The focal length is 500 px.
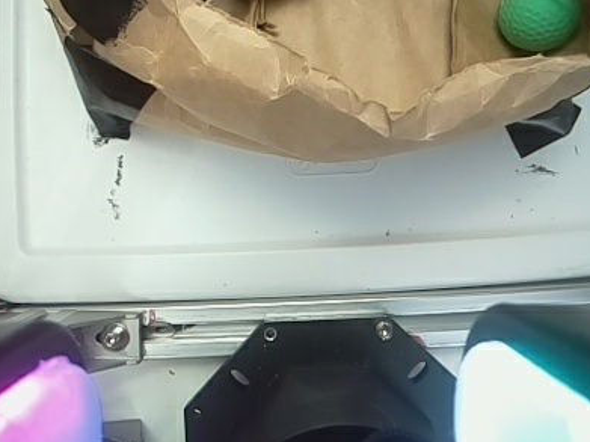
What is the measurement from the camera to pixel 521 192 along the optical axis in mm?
277

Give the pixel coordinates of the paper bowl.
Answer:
(255, 79)

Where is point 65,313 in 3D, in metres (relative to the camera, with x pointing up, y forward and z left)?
(-0.051, 0.267, 0.125)

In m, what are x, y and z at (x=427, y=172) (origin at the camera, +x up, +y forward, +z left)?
(0.026, 0.274, -0.072)

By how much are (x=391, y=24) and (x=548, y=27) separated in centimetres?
8.0

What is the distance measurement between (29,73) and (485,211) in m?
0.27

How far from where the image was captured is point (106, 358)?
26.6 centimetres

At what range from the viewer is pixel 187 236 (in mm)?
269

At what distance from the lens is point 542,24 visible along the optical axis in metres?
0.25

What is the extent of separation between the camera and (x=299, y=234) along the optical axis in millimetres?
271

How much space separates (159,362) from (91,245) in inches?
2.90

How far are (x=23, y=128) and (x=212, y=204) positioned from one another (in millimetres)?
115

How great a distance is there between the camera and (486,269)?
10.85 inches

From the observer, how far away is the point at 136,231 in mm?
268

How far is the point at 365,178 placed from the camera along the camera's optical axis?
272 millimetres
